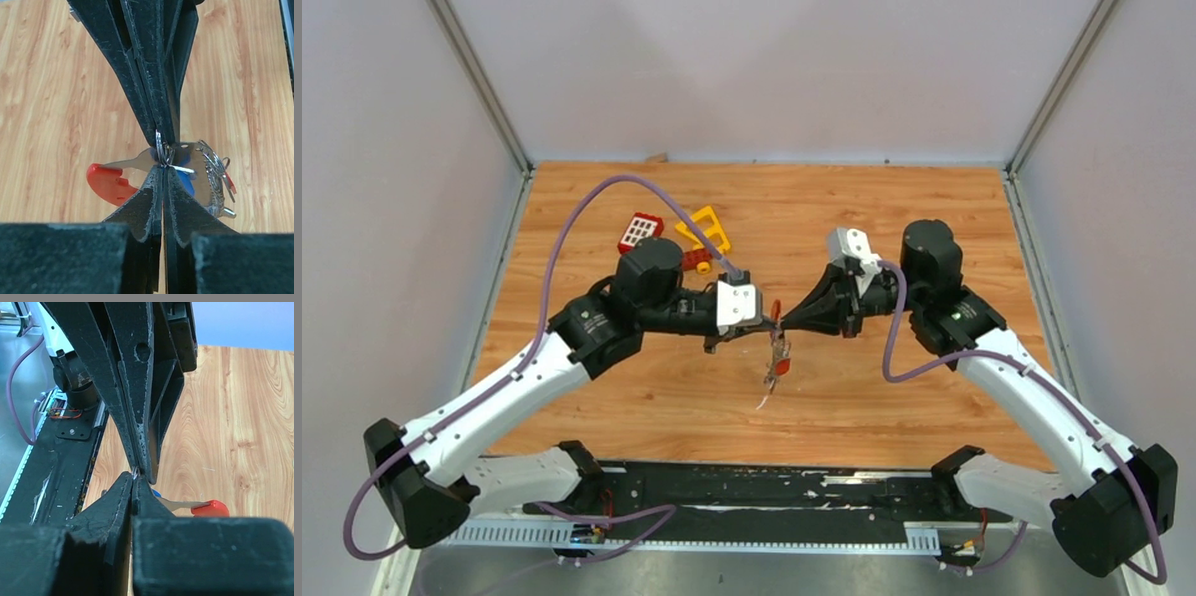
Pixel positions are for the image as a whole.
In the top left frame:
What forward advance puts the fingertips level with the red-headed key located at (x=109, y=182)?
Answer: Approximately 0.006 meters.
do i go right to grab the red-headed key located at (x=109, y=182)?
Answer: No
